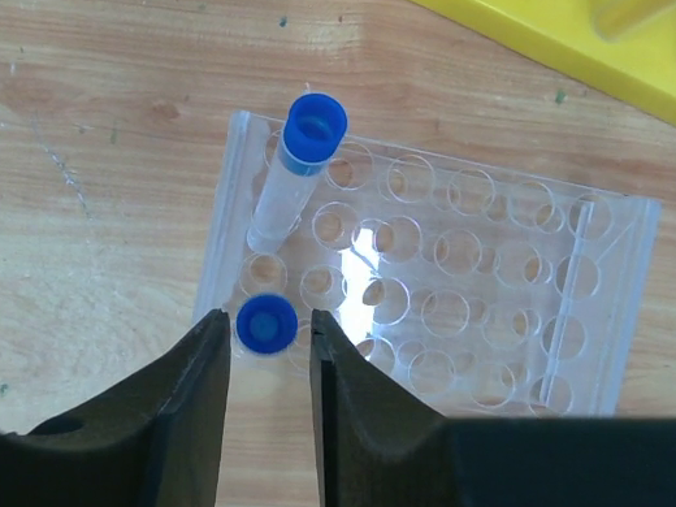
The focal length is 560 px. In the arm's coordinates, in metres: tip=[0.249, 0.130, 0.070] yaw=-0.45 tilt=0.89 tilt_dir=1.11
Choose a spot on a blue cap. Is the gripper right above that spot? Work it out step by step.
Blue cap: pixel (315, 129)
Where the gripper would land: (275, 310)
Error right in the picture ≈ 0.010 m
Error up in the picture ≈ 0.045 m
Picture right, in the arm's axes = (cos(yaw), sin(yaw)) = (cos(-0.45), sin(-0.45)) = (0.900, -0.435)
Picture up, in the arm's axes = (-sin(yaw), cos(yaw)) = (0.435, 0.900)
Move = error right · picture right + error up · picture up = 0.010 · (0.900, -0.435) + 0.045 · (0.435, 0.900) = (0.029, 0.036) m
Goal = tip + move = (0.249, 0.130) + (0.029, 0.036) = (0.278, 0.166) m
Length of the move = √(0.029² + 0.036²) = 0.046 m
Lined up (within 0.02 m)? 0.046 ≥ 0.02, so no
